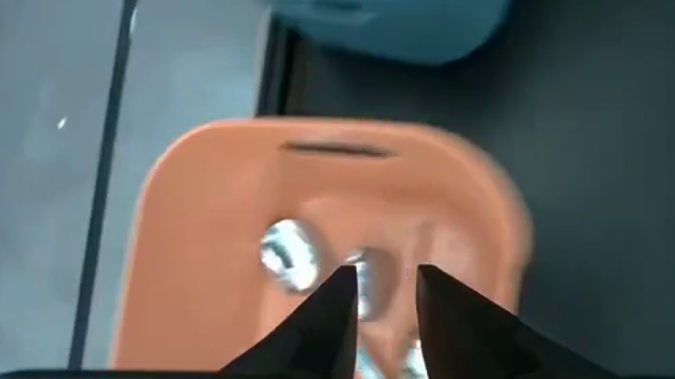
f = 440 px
the orange bin at (220,202) depth from viewpoint:
27.2 centimetres
the spot at (115,88) or the spot at (487,184) nearer camera:
the spot at (487,184)
camera-to-spot at (297,176) distance:
28.2 centimetres
which nearer the spot at (496,30) or the spot at (189,75):
the spot at (496,30)
depth to the spot at (546,104):
28.1 centimetres
the spot at (113,153) camera distance:
158.6 centimetres
point-to-point distance the spot at (115,88)–the orange bin at (220,202):
159.3 centimetres
distance from the spot at (297,176) to the spot at (113,153):
152.4 centimetres
